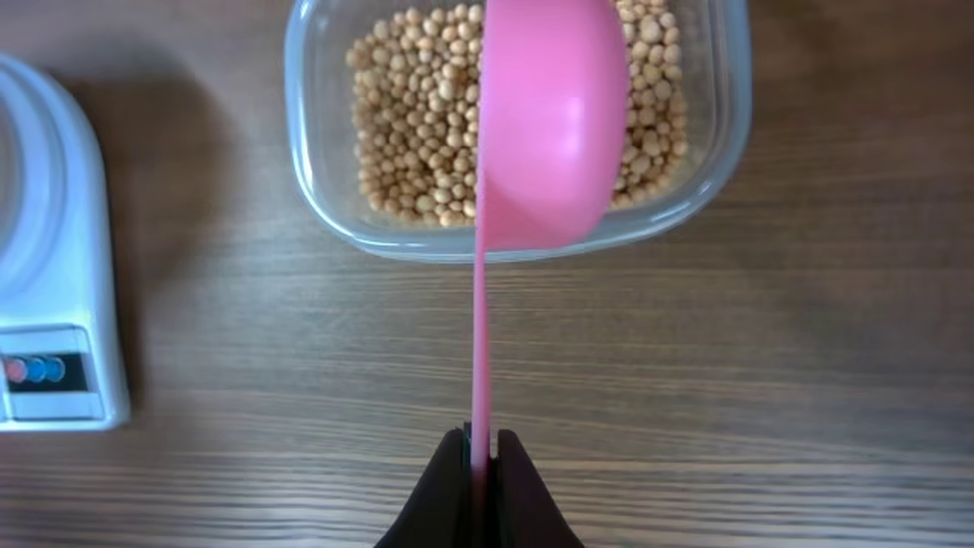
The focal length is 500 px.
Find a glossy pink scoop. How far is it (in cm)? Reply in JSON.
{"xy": [556, 67], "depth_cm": 10.6}
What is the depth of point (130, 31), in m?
0.29
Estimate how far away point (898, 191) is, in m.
0.21
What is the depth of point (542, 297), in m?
0.24
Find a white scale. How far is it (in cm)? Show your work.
Pixel: (63, 375)
Opposite edges: (64, 90), (64, 430)
Apparent size = 430 - 90 = 340 px
True size ≈ 19.6 cm
Depth = focal length · true size / apparent size = 500 · 19.6 / 340 = 28.8 cm
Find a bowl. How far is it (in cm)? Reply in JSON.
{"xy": [320, 75], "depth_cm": 19.2}
